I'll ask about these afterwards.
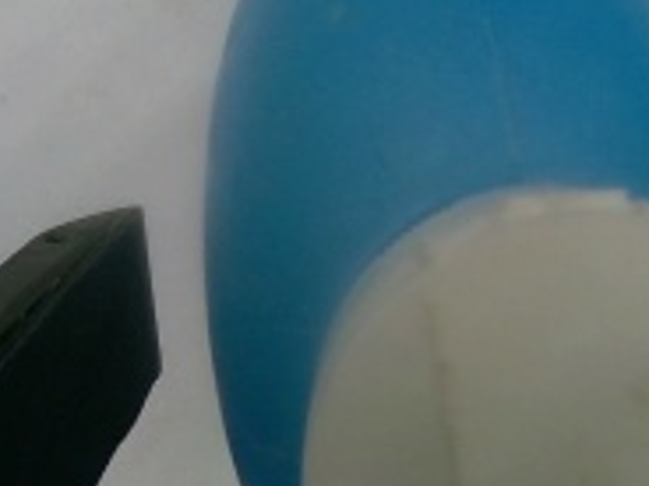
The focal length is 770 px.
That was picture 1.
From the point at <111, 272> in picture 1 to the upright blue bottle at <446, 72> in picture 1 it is 2.0 inches.
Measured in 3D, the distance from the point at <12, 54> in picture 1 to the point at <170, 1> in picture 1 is 1.9 inches.
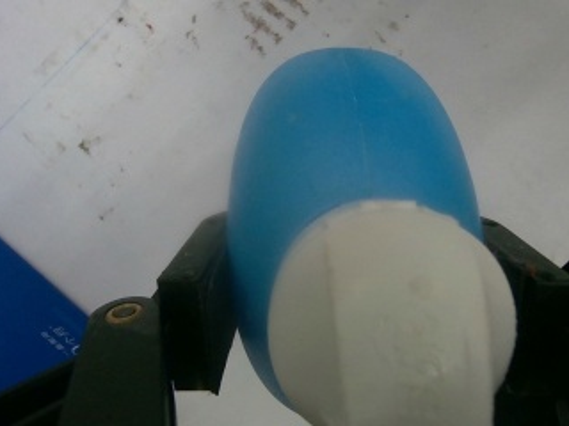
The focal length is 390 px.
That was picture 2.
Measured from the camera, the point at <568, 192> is 9.1 inches away.
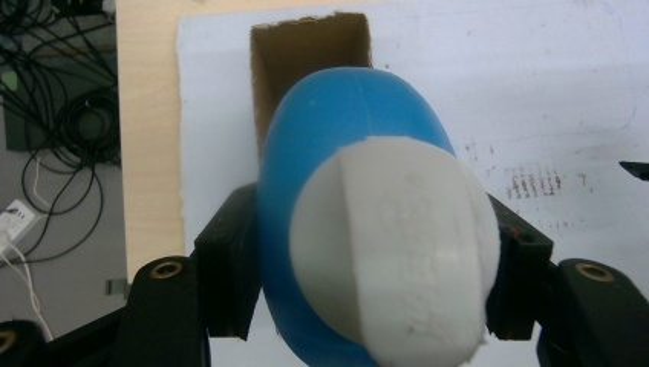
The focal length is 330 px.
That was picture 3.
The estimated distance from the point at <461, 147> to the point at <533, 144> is 3.7 inches.
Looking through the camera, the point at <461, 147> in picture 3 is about 16.9 inches away.
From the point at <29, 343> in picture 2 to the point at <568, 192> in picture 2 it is 12.5 inches.
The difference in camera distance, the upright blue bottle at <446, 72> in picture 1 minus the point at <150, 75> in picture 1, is -6.6 inches.
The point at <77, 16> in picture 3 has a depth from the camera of 43.7 inches.
